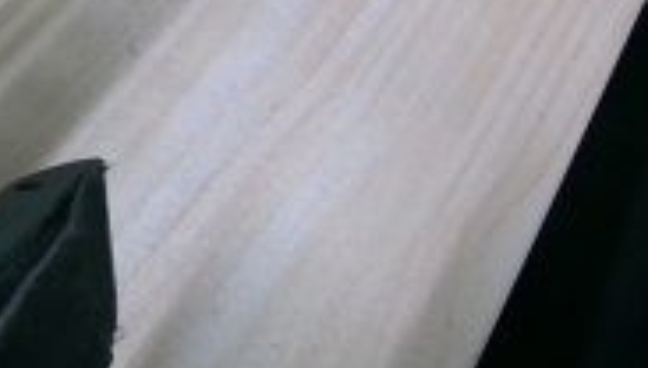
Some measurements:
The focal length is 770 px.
> please estimate depth for the point at (x=246, y=100)
In centimeters, please. No need to be exact. Answer in a sentence.
Its depth is about 14 cm.
> What's the distance to the point at (x=253, y=245) from the camera position? In centimeters, please. No need to be exact. Answer in a sentence.
It's 13 cm away.
> which is nearer, the point at (x=324, y=122) or the point at (x=30, y=203)
Answer in a sentence.
It looks like the point at (x=30, y=203) is nearer.
